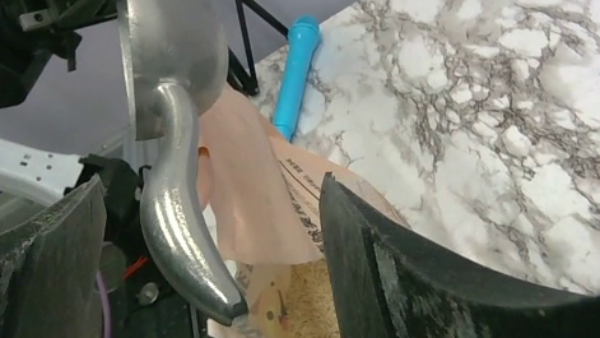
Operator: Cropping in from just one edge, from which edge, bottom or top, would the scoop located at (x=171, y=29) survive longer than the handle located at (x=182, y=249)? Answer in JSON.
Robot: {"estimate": "bottom"}
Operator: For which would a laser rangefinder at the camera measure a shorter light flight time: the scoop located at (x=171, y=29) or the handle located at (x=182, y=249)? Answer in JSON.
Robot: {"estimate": "the handle"}
